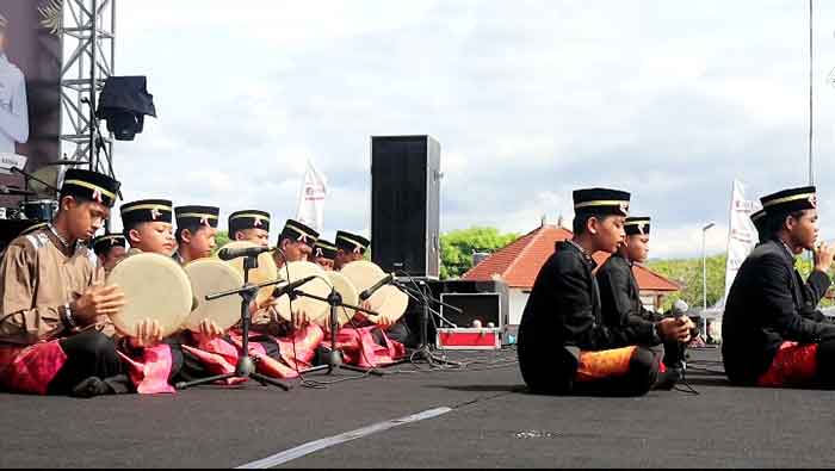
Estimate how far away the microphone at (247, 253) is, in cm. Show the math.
Opposite edges: (218, 253), (269, 250)
Physical size parallel to the image plane ≈ 27.8 cm
Size in the image = √((269 - 218)² + (253 - 250)²) = 51 px
Focal length ≈ 1190 px
Distance from the camera = focal length × physical size / size in the image = 1190 × 27.8 / 51 = 648.7 cm
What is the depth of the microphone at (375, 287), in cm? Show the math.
Opposite edges: (359, 298), (393, 275)
Physical size parallel to the image plane ≈ 27.6 cm
Size in the image = √((393 - 359)² + (298 - 275)²) = 41 px
Distance from the camera = focal length × physical size / size in the image = 1190 × 27.6 / 41 = 801.1 cm
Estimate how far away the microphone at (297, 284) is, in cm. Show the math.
Opposite edges: (273, 297), (317, 275)
Physical size parallel to the image plane ≈ 28.3 cm
Size in the image = √((317 - 273)² + (297 - 275)²) = 49 px
Distance from the camera = focal length × physical size / size in the image = 1190 × 28.3 / 49 = 687.3 cm
